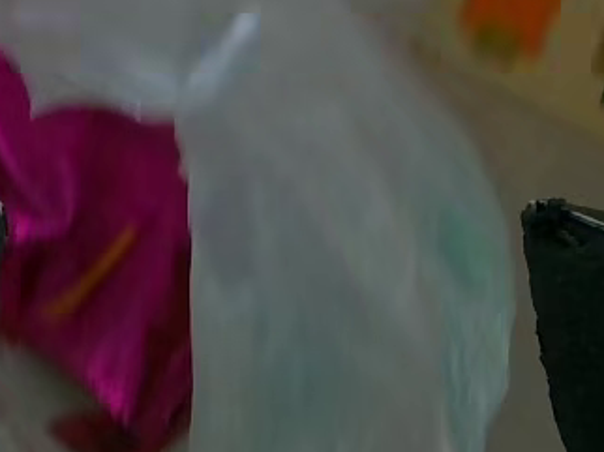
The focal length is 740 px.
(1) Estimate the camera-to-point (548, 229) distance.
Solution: I'd say 101 mm.
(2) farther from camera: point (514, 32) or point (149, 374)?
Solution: It's point (514, 32).
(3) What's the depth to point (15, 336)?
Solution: It's 213 mm away.
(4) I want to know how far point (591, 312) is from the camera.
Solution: It's roughly 90 mm from the lens.
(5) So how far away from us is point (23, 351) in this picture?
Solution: About 233 mm from the camera.
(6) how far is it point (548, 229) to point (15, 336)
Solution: Somewhere around 164 mm.
